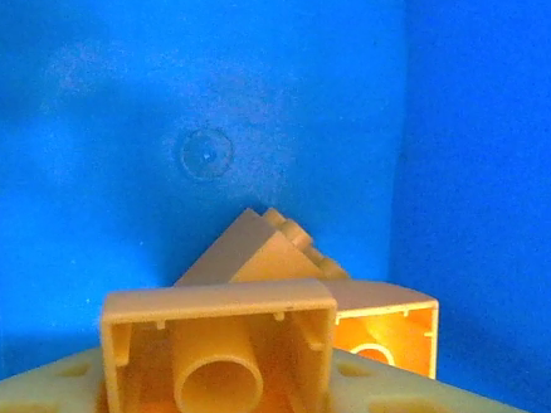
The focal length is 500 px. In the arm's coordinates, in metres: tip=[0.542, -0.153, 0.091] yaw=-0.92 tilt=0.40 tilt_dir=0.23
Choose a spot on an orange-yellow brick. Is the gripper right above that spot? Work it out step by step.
Orange-yellow brick: at (219, 351)
Going straight down, the gripper lands at: (210, 374)
Gap right in the image ≈ -0.002 m
Gap up in the image ≈ 0.014 m
Image right, in the arm's axes = (cos(yaw), sin(yaw)) = (cos(-0.92), sin(-0.92)) = (0.606, -0.796)
Image up, in the arm's axes = (-sin(yaw), cos(yaw)) = (0.796, 0.606)
Move = gap right × image right + gap up × image up = -0.002 × (0.606, -0.796) + 0.014 × (0.796, 0.606) = (0.010, 0.010) m
New position = tip + move = (0.542, -0.153) + (0.010, 0.010) = (0.552, -0.143) m
Length of the move = √(0.010² + 0.010²) = 0.014 m
Lined up (within 0.02 m)? 0.014 < 0.02, so yes
